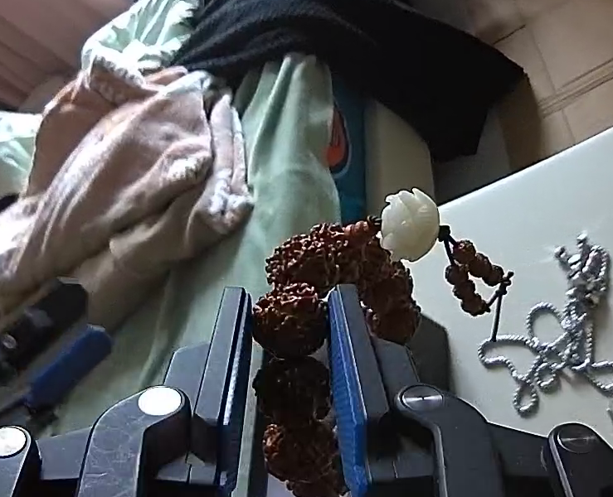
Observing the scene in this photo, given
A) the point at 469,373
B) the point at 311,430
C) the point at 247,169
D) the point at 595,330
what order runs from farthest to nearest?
the point at 247,169 > the point at 469,373 > the point at 595,330 > the point at 311,430

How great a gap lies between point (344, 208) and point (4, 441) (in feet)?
1.880

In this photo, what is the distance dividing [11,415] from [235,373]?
0.207 m

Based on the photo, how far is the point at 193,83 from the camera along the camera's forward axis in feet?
2.142

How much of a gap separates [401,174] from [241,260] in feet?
1.090

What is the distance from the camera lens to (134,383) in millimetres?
527

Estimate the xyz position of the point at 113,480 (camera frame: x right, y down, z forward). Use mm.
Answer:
(-26, 33, 62)

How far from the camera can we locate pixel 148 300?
0.585 meters

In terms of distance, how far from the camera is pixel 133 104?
65.4 cm

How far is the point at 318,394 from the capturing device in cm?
11.9

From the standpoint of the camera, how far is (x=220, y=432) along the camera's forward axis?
7.8cm

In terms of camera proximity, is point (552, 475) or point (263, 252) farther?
point (263, 252)

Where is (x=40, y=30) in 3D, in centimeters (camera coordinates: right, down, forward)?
(-105.6, -83.3, 168.4)

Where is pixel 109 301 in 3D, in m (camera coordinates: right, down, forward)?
(-0.235, 0.068, 0.583)

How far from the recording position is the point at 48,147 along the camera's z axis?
0.762m

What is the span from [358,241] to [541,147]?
0.800 meters

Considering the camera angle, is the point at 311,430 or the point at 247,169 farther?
the point at 247,169

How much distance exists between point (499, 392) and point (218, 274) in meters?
0.325

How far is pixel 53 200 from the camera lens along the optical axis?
2.128 ft

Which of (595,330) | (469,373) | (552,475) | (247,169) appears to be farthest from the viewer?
(247,169)

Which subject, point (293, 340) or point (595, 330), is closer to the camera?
point (293, 340)

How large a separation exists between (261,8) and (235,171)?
0.284 metres

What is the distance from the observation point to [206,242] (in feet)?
1.774
